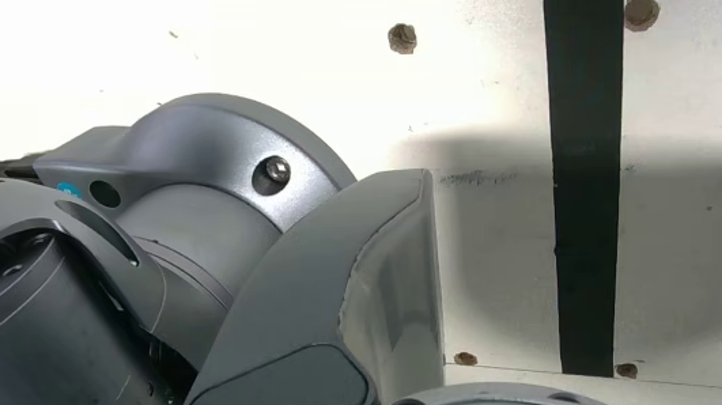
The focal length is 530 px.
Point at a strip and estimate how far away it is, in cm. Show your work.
Pixel: (589, 169)
Edge pixels: (554, 174), (619, 176)
Apparent size = √((619 - 554)² + (176 - 174)²) = 65 px
Actual size ≈ 1.9 cm
Depth = focal length · actual size / apparent size = 530 · 1.9 / 65 = 15.5 cm
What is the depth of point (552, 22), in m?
0.141
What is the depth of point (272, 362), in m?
0.073
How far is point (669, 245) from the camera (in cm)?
17.1
